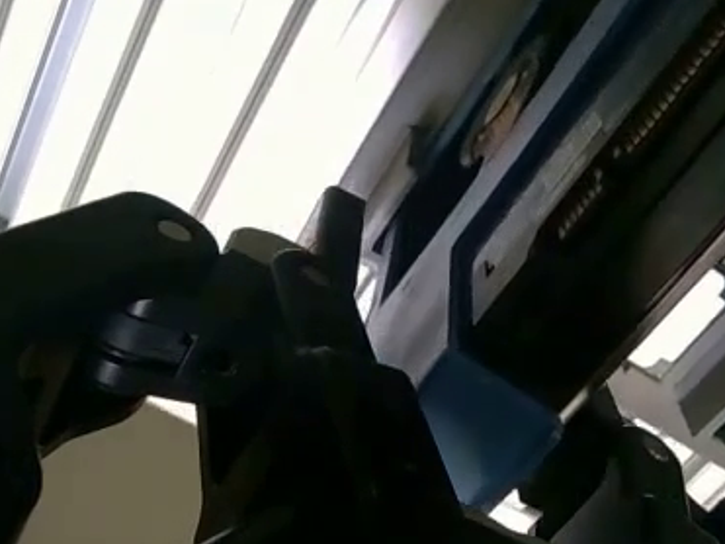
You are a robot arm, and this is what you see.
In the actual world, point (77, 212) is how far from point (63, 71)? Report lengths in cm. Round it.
17 cm.
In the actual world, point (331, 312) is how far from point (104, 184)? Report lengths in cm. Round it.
19 cm.
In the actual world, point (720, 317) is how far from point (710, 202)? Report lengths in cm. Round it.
17 cm.
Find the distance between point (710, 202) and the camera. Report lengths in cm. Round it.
10 cm.
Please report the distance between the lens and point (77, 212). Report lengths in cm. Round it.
11 cm.
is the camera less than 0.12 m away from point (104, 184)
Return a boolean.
False
